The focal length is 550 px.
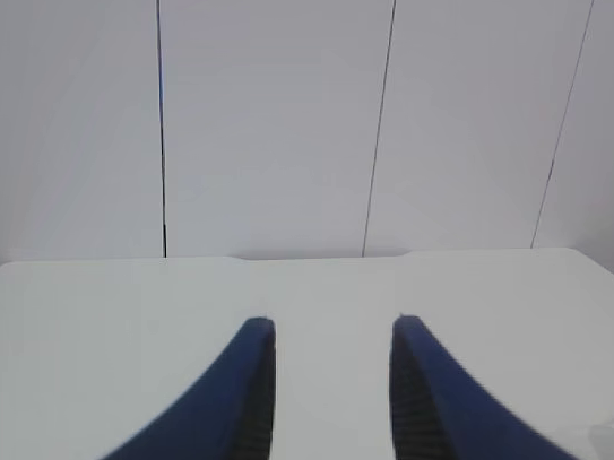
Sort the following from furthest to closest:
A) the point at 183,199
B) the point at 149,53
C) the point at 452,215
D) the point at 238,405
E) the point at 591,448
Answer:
the point at 452,215
the point at 183,199
the point at 149,53
the point at 591,448
the point at 238,405

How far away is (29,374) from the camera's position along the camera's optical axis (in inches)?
28.96

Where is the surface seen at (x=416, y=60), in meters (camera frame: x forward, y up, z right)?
(1.006, 0.311, 0.201)

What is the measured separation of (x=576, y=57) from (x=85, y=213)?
96.8 cm

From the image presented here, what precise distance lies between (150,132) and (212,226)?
0.210 meters

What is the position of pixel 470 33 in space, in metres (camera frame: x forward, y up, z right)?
(1.003, 0.360, 0.300)

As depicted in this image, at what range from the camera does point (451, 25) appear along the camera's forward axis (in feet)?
3.247

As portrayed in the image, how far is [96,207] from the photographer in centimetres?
100.3

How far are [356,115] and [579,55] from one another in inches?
17.96

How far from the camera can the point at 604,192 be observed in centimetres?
122.3

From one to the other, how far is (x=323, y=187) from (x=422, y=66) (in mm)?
291

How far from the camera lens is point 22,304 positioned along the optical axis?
88.5 cm

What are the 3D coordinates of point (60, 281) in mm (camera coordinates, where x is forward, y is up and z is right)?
(956, -87, -413)

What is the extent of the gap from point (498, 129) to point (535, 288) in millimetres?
323

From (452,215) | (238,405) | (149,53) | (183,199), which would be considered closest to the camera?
(238,405)

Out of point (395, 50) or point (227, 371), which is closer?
point (227, 371)

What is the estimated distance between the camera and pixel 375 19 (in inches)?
37.70

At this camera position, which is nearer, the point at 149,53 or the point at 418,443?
the point at 418,443

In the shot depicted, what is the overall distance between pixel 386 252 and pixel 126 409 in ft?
2.107

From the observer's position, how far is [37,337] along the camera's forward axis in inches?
31.82

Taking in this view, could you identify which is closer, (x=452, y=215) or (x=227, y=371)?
(x=227, y=371)

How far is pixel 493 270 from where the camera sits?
1135mm

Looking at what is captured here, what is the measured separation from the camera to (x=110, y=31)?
0.879 m
